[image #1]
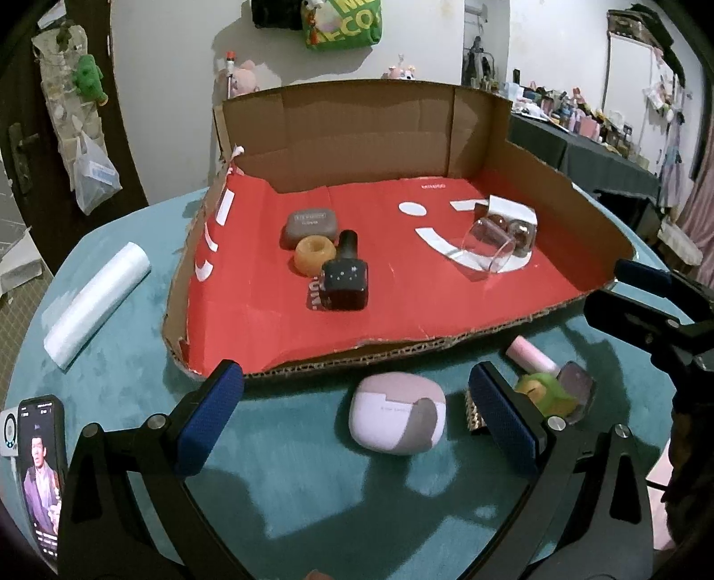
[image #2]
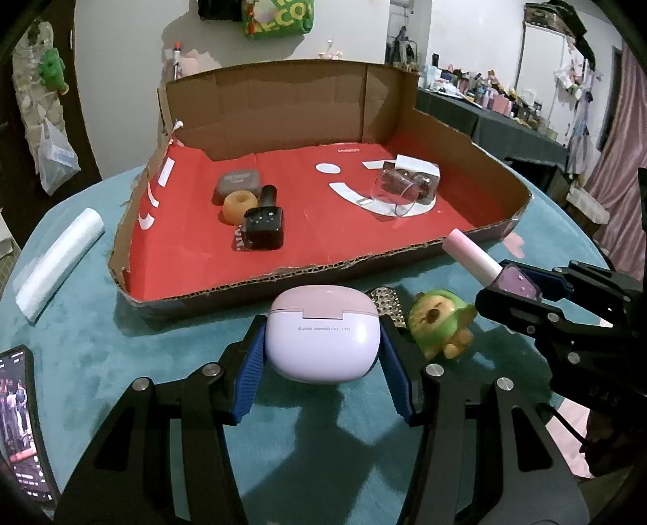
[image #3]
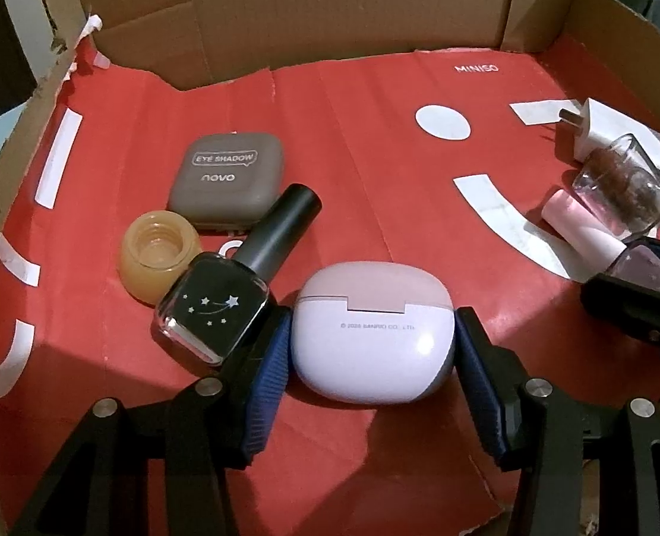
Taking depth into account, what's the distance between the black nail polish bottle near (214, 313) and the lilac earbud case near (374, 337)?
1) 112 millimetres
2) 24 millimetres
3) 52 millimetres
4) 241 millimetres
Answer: 3
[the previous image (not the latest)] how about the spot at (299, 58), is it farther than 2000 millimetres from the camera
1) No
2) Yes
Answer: 1
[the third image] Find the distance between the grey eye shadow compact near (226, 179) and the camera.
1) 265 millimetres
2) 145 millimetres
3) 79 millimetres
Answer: 2
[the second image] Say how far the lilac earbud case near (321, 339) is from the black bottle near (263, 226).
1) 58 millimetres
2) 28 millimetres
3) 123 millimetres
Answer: 3
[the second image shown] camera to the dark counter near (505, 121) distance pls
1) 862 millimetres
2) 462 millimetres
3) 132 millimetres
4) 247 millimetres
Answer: 1
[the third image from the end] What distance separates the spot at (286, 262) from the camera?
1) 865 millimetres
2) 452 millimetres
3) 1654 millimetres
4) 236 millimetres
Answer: 4
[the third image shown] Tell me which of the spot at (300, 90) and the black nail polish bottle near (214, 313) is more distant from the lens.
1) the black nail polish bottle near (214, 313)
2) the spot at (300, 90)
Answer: 2
